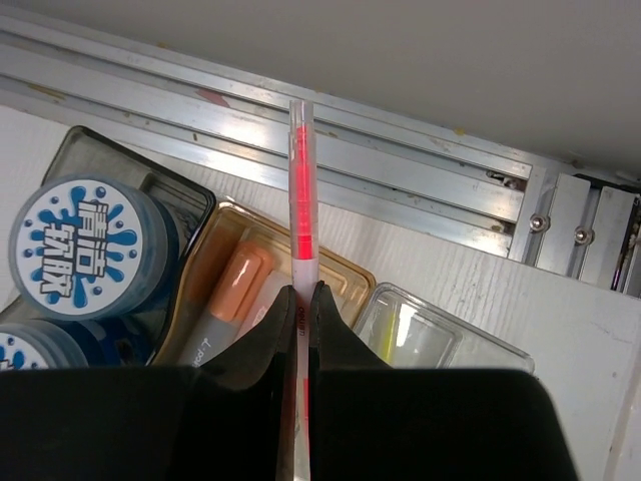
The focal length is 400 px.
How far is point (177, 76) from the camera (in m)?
0.28
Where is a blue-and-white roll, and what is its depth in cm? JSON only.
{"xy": [85, 246], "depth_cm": 16.5}
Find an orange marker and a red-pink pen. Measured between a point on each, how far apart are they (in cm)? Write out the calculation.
Orange marker: at (235, 291), depth ≈ 21.5 cm
Red-pink pen: at (300, 190), depth ≈ 13.5 cm
Difference across the image ≈ 5.9 cm
Depth difference = 21.5 - 13.5 = 8.0 cm
Distance = √(difference across the image² + depth difference²) = √(5.9² + 8.0²) = 9.9 cm
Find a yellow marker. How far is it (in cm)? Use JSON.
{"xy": [389, 339], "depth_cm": 23.7}
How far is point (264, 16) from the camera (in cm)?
23.3
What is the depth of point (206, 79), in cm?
28.0
